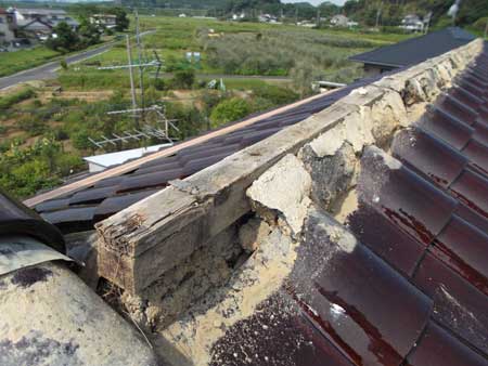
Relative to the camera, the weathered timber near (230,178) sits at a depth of 3.80 metres.
